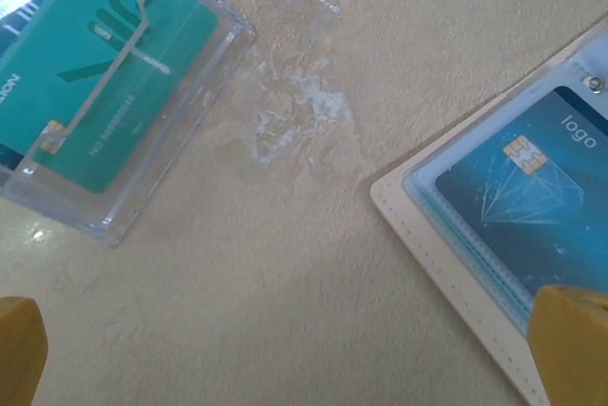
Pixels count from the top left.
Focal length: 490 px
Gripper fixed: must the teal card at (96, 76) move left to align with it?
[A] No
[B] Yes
A
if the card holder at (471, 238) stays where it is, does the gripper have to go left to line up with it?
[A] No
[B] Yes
A
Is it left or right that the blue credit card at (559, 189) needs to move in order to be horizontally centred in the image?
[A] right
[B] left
B
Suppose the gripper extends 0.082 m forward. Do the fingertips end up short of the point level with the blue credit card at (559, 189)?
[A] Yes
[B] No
B
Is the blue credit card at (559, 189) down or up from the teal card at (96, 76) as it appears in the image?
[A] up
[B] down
B
